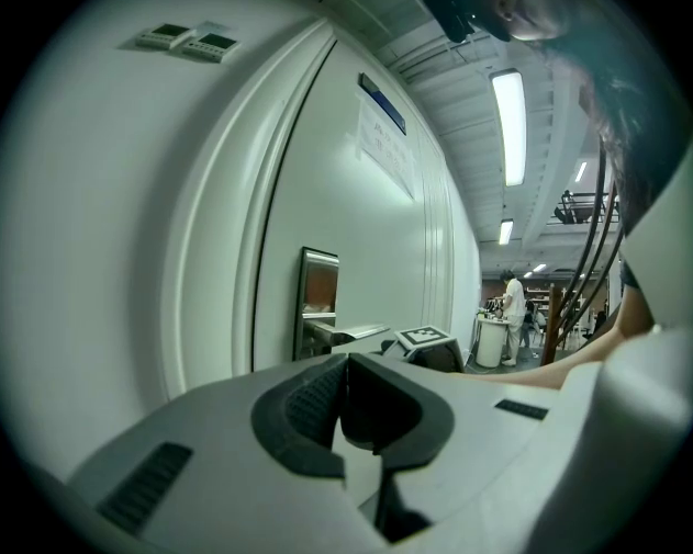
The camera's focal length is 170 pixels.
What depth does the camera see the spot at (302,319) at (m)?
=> 0.232 meters
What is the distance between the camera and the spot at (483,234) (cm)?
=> 304.3 centimeters
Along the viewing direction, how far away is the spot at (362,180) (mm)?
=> 340 millimeters
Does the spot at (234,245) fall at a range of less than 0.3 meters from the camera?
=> yes
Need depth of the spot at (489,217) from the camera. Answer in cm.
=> 237.0 centimeters
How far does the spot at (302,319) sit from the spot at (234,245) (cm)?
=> 13.5 centimeters
